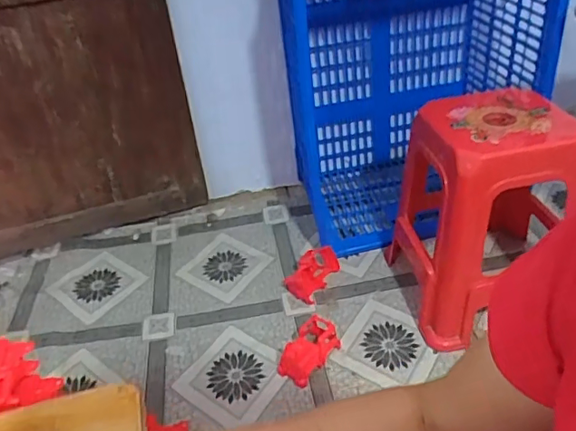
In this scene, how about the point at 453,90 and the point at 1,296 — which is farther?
the point at 453,90

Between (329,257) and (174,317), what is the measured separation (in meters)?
0.449

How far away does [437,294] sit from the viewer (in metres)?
1.189

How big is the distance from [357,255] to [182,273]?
1.687ft

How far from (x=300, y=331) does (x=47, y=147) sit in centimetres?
86.7

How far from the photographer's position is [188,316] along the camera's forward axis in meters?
1.384

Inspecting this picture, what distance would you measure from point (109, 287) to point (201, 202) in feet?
1.443

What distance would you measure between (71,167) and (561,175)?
125.8cm

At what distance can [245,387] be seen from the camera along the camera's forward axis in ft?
3.848

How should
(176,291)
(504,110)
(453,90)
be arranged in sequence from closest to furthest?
(504,110) < (176,291) < (453,90)

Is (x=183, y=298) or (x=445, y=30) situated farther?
(x=445, y=30)

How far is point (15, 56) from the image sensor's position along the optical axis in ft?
4.478

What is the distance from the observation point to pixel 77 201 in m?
1.574

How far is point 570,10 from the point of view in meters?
1.192

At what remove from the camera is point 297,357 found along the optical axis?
116.1 centimetres

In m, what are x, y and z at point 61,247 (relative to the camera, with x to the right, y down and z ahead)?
(-0.705, 0.100, 1.640)

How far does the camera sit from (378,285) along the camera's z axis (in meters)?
1.413

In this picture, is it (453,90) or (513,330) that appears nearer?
(513,330)

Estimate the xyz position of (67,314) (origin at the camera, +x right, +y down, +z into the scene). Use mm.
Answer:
(-585, 264, 1400)

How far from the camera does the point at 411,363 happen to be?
1182 mm

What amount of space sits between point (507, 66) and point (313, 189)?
710mm

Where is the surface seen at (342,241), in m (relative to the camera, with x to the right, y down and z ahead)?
(0.165, 0.078, 1.566)

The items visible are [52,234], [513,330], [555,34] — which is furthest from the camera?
[52,234]
